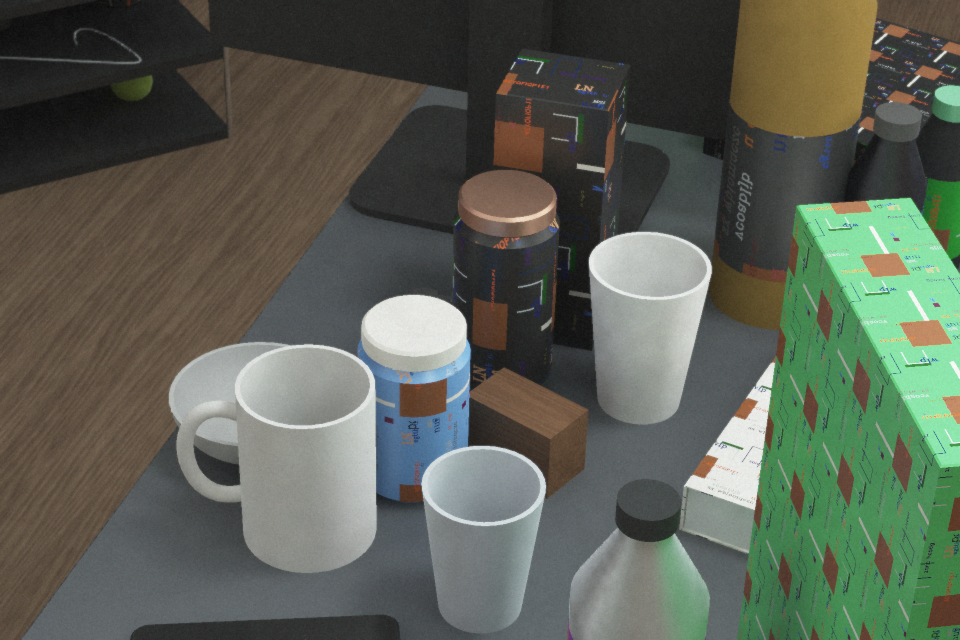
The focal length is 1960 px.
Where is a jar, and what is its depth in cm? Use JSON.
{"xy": [506, 272], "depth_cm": 123.7}
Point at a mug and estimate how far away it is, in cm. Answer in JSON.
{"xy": [295, 467], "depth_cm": 111.1}
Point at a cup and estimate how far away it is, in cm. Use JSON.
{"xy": [482, 551], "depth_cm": 107.3}
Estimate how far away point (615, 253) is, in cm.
127.1
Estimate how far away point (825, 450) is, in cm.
92.0
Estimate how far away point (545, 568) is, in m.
1.166
